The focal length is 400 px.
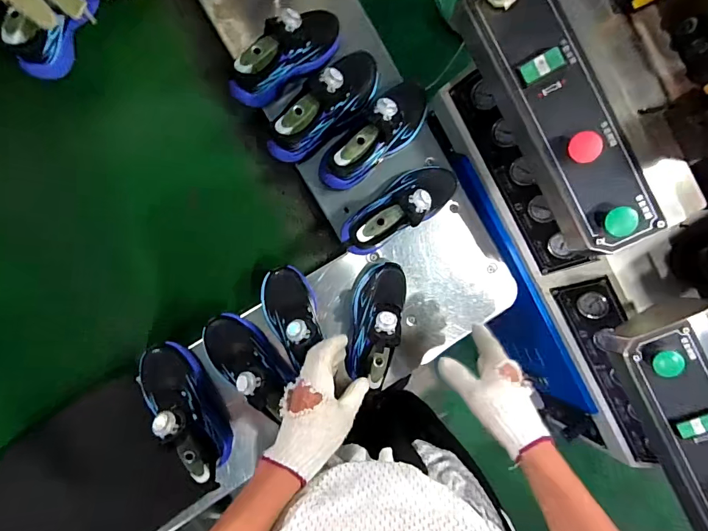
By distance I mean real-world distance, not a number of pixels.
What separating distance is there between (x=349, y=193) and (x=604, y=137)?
37.5 cm

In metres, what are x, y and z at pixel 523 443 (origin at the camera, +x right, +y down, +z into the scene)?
(0.189, 0.198, 0.440)

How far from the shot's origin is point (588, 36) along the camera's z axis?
1.742 feet

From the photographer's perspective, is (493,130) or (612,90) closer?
(612,90)

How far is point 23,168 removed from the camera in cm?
76.1

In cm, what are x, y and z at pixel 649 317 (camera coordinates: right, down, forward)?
(52.2, 9.2, 70.0)

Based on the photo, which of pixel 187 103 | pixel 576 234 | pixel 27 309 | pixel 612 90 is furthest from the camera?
pixel 27 309

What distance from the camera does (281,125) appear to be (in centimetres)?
56.9

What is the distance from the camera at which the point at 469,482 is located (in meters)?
0.503

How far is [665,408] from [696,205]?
0.986 ft

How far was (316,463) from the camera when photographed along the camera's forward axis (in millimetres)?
440

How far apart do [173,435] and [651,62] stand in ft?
2.660

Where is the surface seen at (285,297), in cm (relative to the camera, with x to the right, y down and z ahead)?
(-10.5, 4.9, 60.6)

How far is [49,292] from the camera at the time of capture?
0.794 m

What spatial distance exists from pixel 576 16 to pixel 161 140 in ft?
2.174

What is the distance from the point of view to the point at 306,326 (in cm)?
56.0

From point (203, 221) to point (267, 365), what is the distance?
29.1 cm

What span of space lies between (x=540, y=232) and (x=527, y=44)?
0.335 meters

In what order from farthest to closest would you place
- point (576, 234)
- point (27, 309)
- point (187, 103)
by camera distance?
point (27, 309) > point (187, 103) > point (576, 234)

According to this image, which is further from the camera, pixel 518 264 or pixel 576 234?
pixel 518 264

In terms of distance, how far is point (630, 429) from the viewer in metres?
0.803

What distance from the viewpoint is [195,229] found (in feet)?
2.298

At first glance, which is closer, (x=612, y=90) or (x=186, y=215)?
(x=612, y=90)
